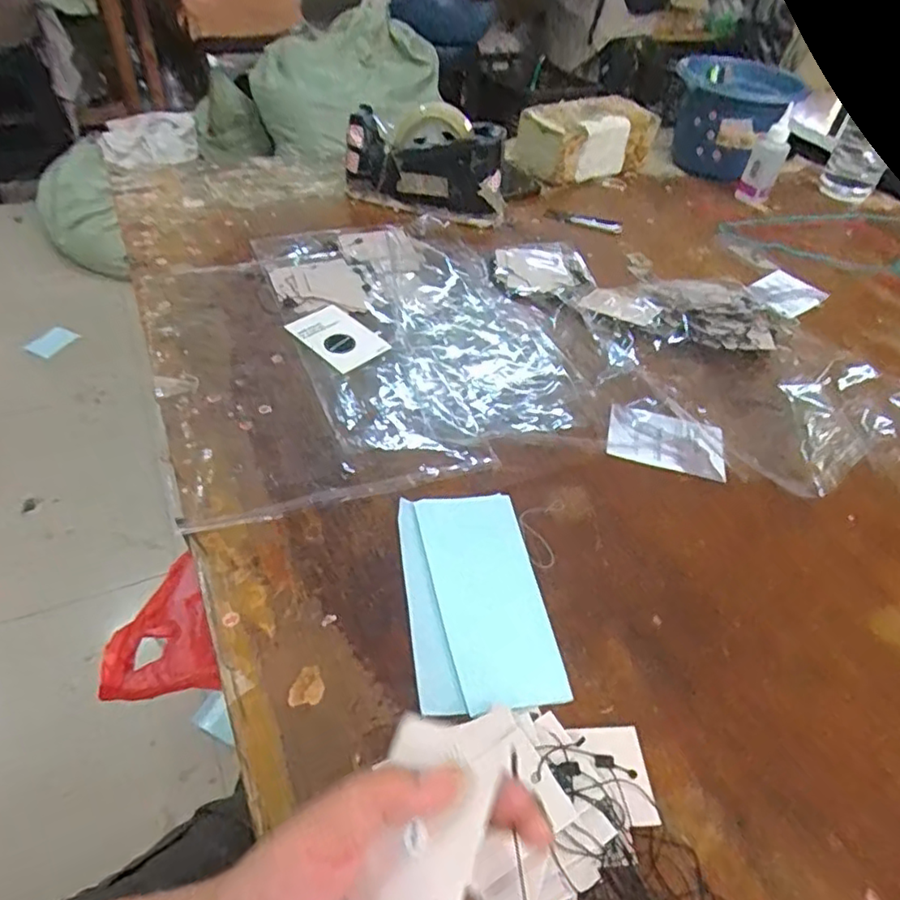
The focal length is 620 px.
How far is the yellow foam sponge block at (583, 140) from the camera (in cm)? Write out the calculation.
Edge pixels: (506, 151), (659, 129)
Real span ≈ 23.3 cm
Apparent span = √((659 − 506)² + (151 − 129)²) = 155 px
Distance = focal length × real span ÷ apparent span = 620 × 23.3 ÷ 155 = 93.2 cm
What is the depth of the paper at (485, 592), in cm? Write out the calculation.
Edge pixels: (453, 498), (481, 715)
Real span ≈ 14.9 cm
Apparent span = √((481 − 453)² + (715 − 498)²) = 219 px
Distance = focal length × real span ÷ apparent span = 620 × 14.9 ÷ 219 = 42.2 cm
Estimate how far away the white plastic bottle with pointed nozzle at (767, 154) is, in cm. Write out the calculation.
Edge pixels: (793, 102), (746, 203)
Real span ≈ 16.1 cm
Apparent span = √((793 − 746)² + (203 − 102)²) = 111 px
Distance = focal length × real span ÷ apparent span = 620 × 16.1 ÷ 111 = 89.9 cm
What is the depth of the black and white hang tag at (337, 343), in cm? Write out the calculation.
Edge pixels: (285, 326), (391, 346)
Real span ≈ 10.5 cm
Apparent span = √((391 − 285)² + (346 − 326)²) = 108 px
Distance = focal length × real span ÷ apparent span = 620 × 10.5 ÷ 108 = 60.3 cm
